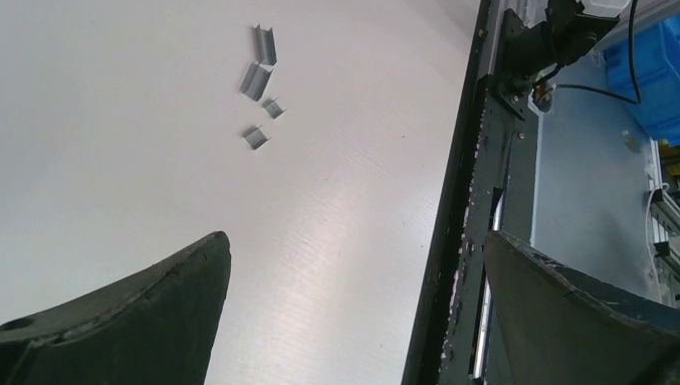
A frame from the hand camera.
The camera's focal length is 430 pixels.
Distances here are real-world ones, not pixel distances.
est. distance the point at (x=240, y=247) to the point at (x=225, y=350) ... 0.071 meters
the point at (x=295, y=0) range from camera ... 0.426 meters
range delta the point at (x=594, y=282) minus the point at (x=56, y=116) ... -0.185 meters
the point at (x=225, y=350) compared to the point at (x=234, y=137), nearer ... The point at (x=225, y=350)
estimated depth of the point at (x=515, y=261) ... 0.119 meters
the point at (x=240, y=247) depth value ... 0.324 meters
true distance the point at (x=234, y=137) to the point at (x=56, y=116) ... 0.116 meters
